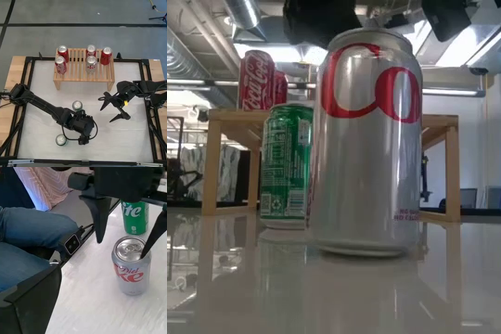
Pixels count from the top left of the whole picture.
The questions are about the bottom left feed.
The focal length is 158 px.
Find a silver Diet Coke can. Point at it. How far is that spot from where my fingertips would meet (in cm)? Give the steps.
Where the fingertips would meet: at (117, 272), depth ≈ 10.9 cm
Silver Diet Coke can: at (132, 267), depth ≈ 24.2 cm
Ahead = object depth − fingertip depth = 24.2 − 10.9 = 13.3 cm
Right of the fingertips ≈ 3.6 cm
Down from the fingertips ≈ 1.5 cm
Distance = √(ahead² + right² + down²) = √(13.3² + 3.6² + 1.5²) = 13.9 cm
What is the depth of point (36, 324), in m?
0.076
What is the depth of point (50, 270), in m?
0.093
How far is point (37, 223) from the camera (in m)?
0.692
